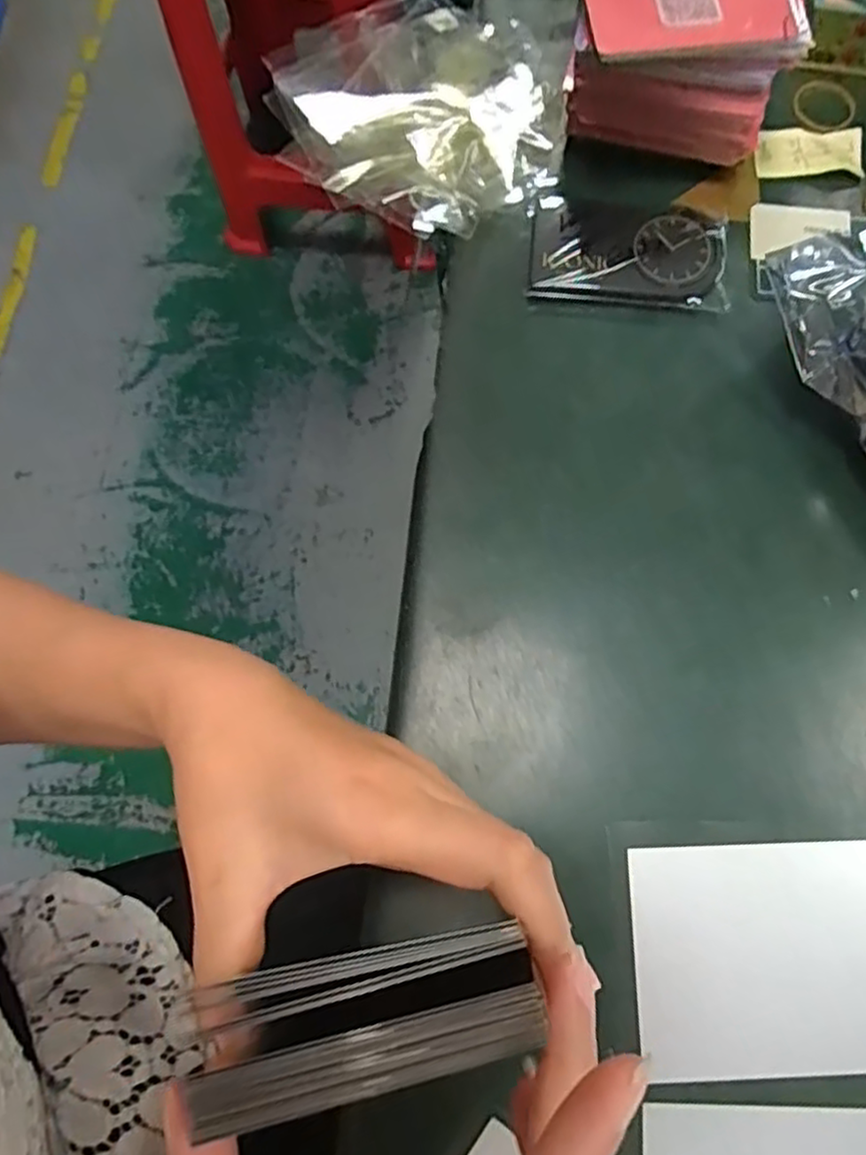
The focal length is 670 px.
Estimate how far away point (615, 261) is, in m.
0.310
